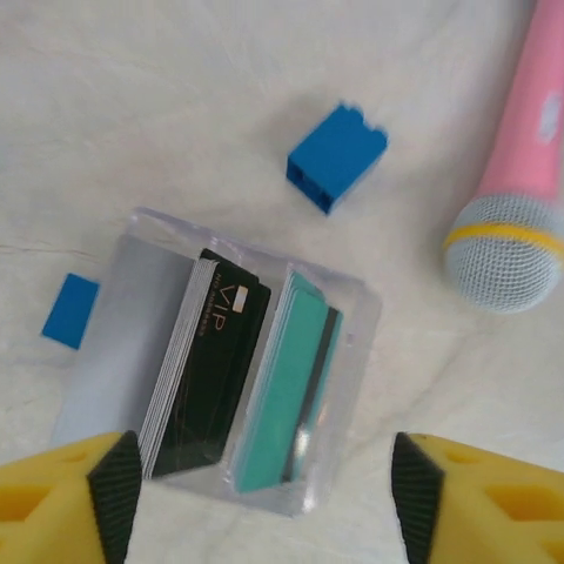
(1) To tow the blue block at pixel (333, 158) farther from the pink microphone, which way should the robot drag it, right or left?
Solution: left
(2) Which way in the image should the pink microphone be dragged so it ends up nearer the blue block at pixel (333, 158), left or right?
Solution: left
